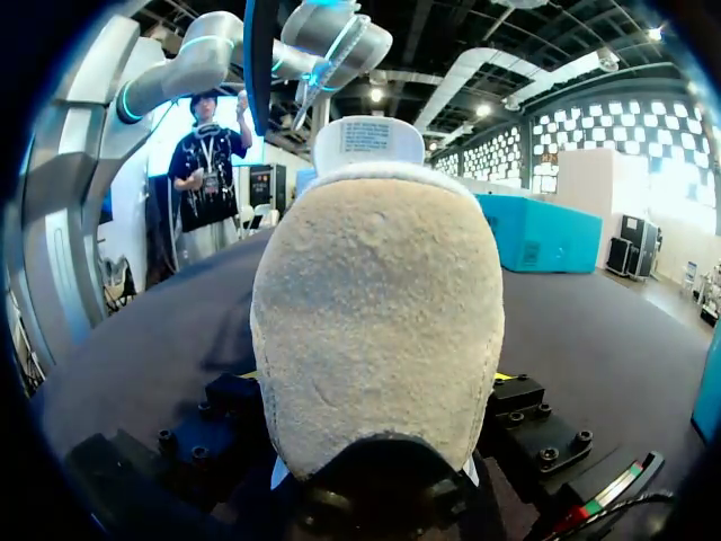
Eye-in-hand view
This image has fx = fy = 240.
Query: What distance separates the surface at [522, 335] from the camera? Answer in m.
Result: 0.199 m.
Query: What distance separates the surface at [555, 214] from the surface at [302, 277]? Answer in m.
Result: 0.491 m.
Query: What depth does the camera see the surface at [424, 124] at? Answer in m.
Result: 6.082 m.
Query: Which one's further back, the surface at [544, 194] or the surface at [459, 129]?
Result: The surface at [459, 129].
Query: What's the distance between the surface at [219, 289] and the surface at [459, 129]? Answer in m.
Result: 7.942 m.
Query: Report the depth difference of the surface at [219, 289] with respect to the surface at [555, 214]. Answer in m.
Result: -0.071 m.
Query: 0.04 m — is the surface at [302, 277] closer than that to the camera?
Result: No.
